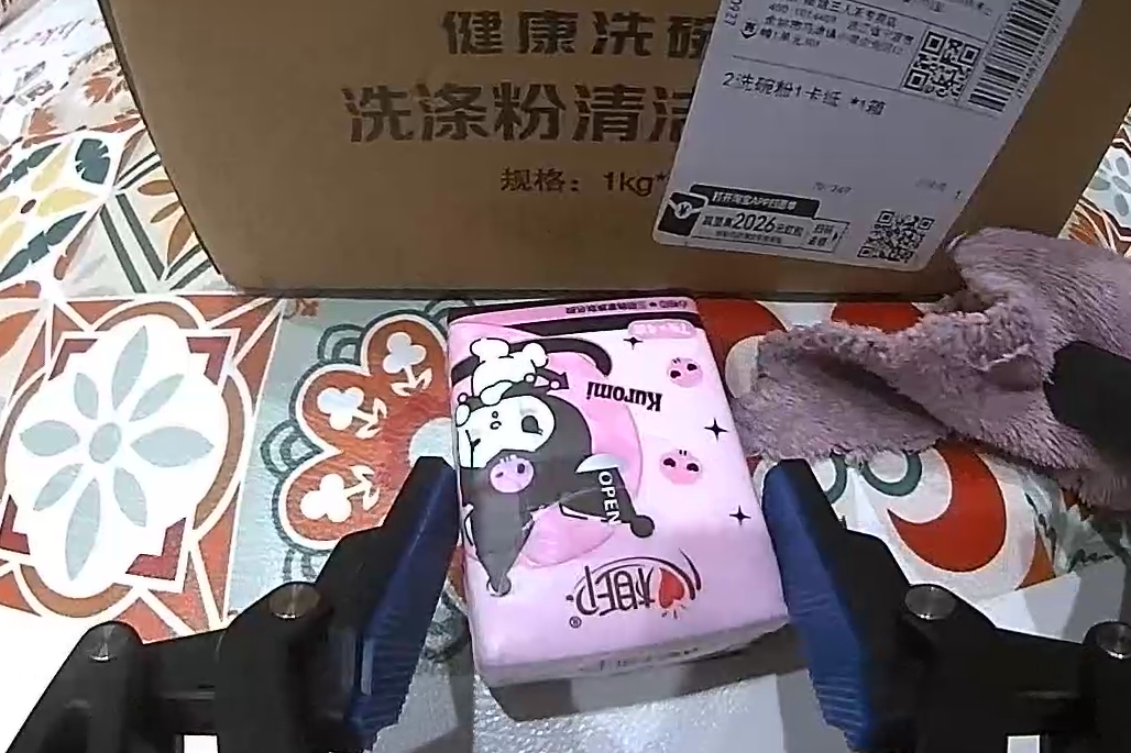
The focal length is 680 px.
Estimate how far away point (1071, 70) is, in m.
0.115
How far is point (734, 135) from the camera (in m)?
0.130
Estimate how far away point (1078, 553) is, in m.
0.127
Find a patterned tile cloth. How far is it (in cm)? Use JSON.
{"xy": [46, 354], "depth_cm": 14.6}
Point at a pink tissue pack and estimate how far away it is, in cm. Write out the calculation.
Position in the image: (608, 508)
Edge pixels: (462, 501), (745, 466)
Size in pixels = sqrt((745 - 462)**2 + (501 - 466)**2) = 285 px
True size ~ 4.8 cm
Depth = focal length * true size / size in pixels = 680 * 4.8 / 285 = 11.5 cm
